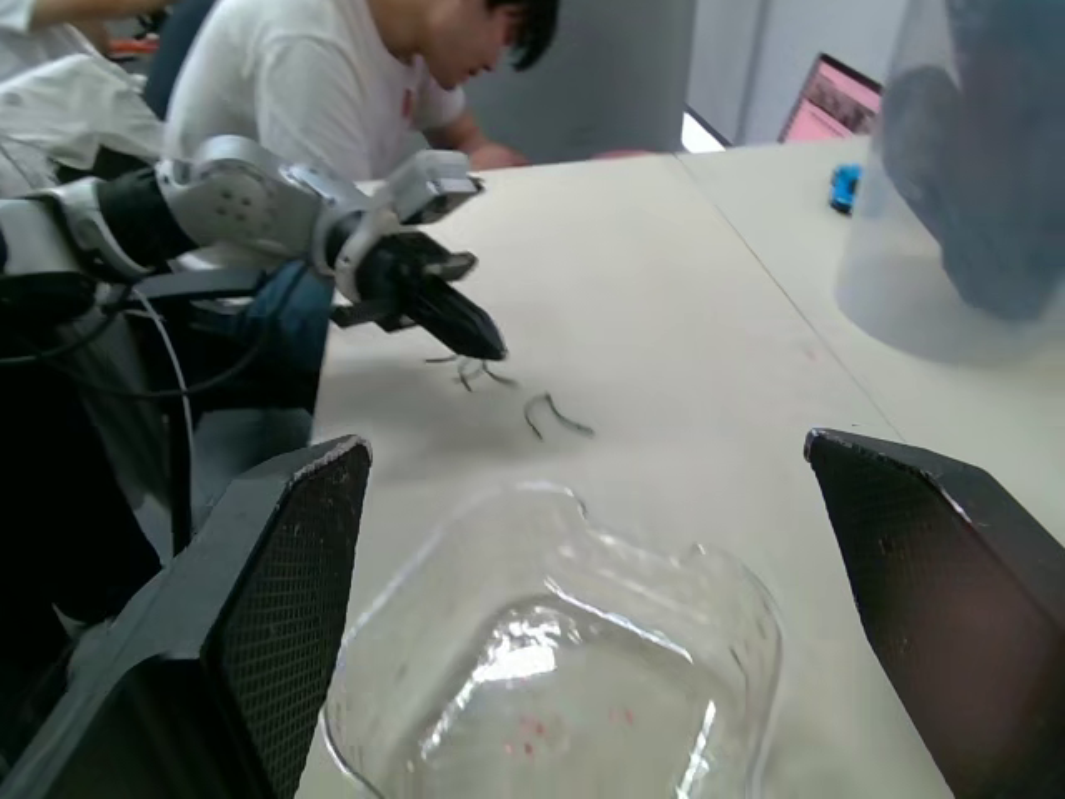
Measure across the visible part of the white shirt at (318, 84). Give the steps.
Real size ≈ 40.9 cm
Opposite edges: (184, 67), (463, 104)
Size in the image = √((463 - 184)² + (104 - 67)²) = 281 px
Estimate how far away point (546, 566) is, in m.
0.367
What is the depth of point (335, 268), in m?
0.420
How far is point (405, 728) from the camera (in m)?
0.307
